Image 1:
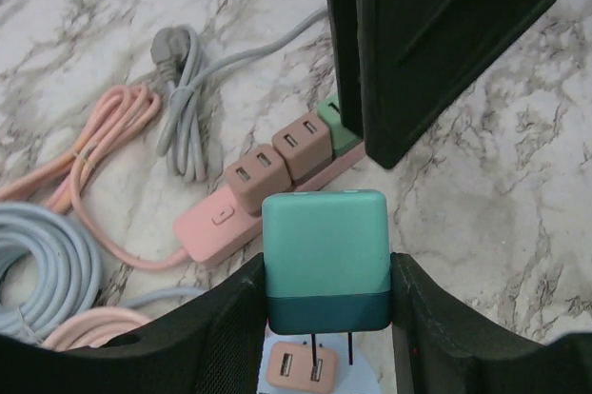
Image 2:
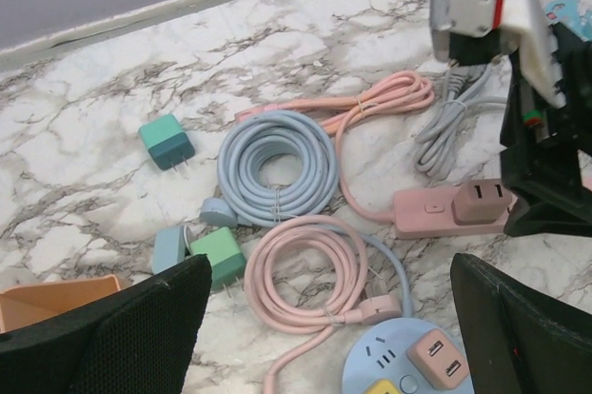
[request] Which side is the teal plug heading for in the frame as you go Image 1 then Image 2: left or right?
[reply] left
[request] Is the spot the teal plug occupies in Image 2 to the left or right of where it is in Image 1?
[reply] left
